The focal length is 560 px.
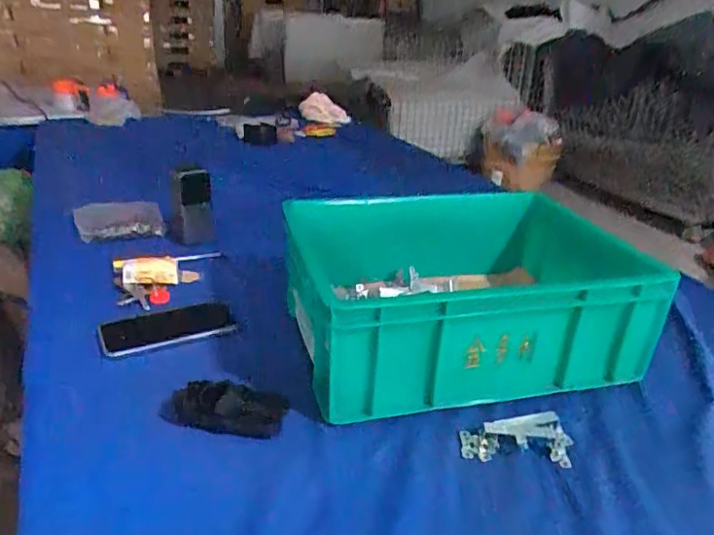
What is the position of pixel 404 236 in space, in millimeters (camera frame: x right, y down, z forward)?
(72, -47, 862)

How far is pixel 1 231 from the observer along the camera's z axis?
4.648ft

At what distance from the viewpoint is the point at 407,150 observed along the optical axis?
200.0 cm

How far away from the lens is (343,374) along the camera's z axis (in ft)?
1.89

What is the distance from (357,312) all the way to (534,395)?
0.821 feet

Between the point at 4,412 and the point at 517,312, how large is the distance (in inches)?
50.98

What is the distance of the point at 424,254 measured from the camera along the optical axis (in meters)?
0.89

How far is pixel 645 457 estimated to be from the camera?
59.1cm

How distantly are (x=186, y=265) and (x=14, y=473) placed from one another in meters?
0.80

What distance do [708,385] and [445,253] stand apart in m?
0.39

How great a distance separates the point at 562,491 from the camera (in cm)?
53.5

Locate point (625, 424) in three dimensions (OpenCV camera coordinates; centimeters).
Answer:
(29.9, 17.5, 62.6)

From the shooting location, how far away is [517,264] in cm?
90.1

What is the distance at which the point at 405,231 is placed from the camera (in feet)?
2.78

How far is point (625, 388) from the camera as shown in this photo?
2.221ft

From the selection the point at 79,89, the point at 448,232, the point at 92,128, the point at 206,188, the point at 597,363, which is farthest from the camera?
the point at 79,89

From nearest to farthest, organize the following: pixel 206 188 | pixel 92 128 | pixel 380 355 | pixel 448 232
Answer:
pixel 380 355 < pixel 448 232 < pixel 206 188 < pixel 92 128

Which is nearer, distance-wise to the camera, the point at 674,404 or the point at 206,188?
the point at 674,404

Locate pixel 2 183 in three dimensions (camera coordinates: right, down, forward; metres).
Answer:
(-0.893, -0.212, 1.420)

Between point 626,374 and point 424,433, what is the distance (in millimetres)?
271

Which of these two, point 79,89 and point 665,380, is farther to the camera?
point 79,89

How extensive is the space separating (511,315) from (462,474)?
0.547 feet

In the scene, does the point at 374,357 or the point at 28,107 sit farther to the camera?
the point at 28,107
